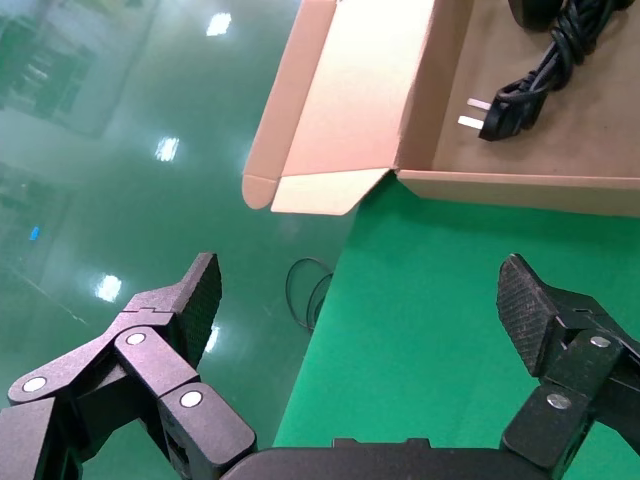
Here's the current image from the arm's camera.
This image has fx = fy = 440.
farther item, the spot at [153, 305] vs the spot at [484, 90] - the spot at [484, 90]
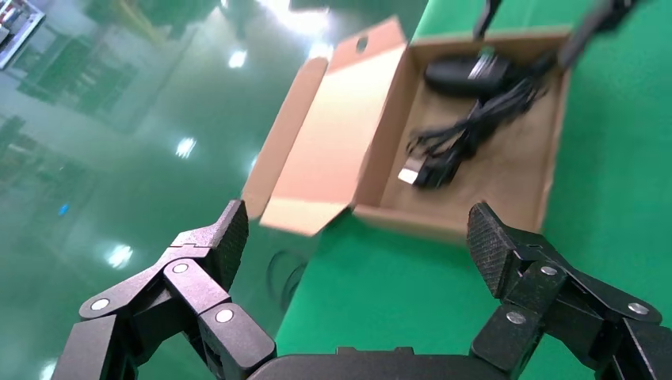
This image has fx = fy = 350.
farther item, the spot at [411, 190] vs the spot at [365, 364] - the spot at [411, 190]
